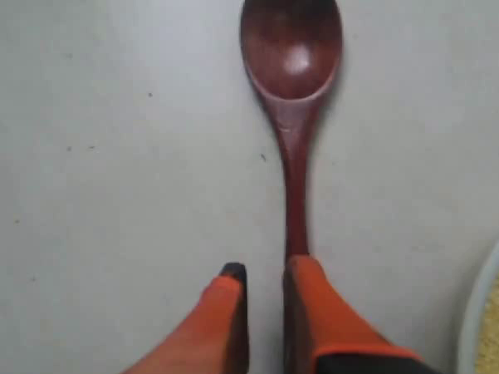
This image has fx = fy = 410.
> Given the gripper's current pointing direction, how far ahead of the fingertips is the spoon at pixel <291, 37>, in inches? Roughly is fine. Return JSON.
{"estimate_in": 3}
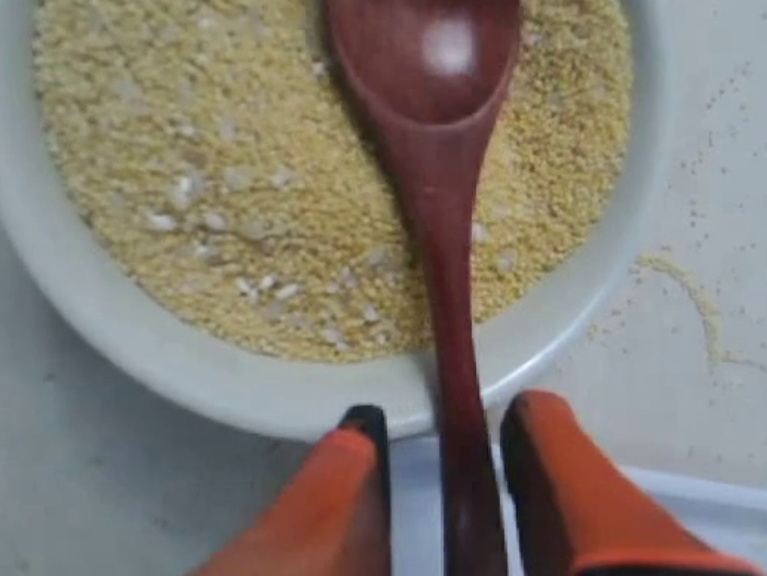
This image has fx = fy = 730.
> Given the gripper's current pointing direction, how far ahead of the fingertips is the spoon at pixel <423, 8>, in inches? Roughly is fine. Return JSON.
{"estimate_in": 2}
